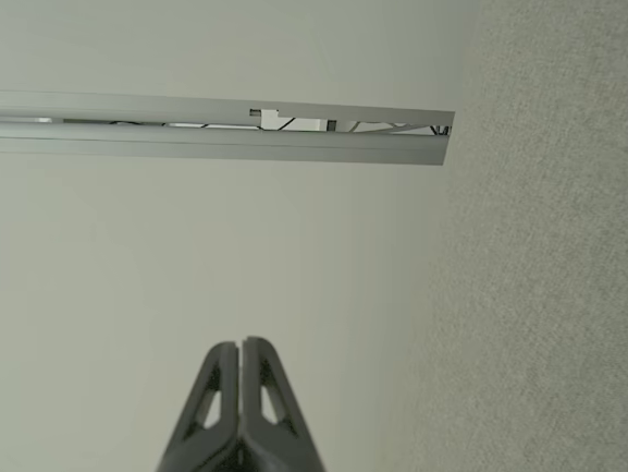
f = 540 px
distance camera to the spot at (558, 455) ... 23 cm
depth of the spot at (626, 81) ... 23 cm
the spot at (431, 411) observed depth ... 38 cm
